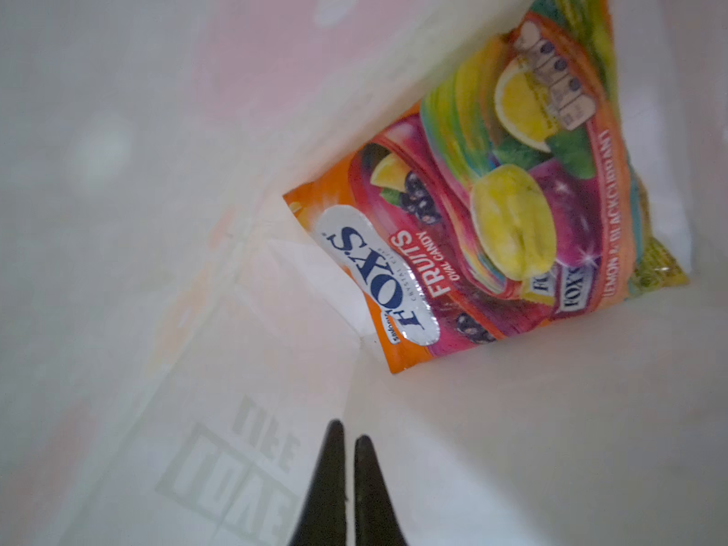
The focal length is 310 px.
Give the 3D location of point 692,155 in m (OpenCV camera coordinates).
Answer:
(0.152, -0.051, 0.141)

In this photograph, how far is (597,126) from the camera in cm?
13.1

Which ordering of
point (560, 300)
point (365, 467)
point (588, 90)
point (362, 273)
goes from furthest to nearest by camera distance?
point (362, 273)
point (560, 300)
point (588, 90)
point (365, 467)

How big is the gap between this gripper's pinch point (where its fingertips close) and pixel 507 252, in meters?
0.112

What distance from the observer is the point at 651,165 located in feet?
0.487

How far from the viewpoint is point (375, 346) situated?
0.787 ft

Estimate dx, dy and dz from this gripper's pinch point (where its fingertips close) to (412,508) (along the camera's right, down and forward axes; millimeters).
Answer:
(29, 76, 81)

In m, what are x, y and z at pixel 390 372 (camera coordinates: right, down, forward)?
(0.019, 0.068, 0.221)

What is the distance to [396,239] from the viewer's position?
0.169 meters

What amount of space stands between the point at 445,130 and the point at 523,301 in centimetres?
9.1

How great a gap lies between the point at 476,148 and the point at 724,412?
13.7cm

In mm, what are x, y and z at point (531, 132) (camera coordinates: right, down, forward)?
(74, -58, 135)

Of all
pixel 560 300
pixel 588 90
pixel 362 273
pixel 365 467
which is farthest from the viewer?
pixel 362 273

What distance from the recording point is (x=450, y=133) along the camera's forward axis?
143 millimetres

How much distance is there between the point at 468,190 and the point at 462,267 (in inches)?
1.52

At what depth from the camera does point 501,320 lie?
17.0 cm

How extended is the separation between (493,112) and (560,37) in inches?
1.29

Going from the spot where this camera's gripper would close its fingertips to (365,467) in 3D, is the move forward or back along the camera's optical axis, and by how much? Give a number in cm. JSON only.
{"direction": "back", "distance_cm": 2.0}

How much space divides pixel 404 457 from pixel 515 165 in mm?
169

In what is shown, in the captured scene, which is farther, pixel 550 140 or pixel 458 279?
pixel 458 279

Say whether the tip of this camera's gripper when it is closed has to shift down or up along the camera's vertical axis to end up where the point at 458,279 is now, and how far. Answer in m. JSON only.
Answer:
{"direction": "up", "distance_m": 0.048}

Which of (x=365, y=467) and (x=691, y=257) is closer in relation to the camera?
(x=365, y=467)

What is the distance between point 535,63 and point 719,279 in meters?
0.114

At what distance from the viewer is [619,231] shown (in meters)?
0.143

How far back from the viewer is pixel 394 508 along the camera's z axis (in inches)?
2.50

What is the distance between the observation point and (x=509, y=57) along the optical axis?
5.07 inches

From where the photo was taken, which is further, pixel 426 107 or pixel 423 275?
pixel 423 275
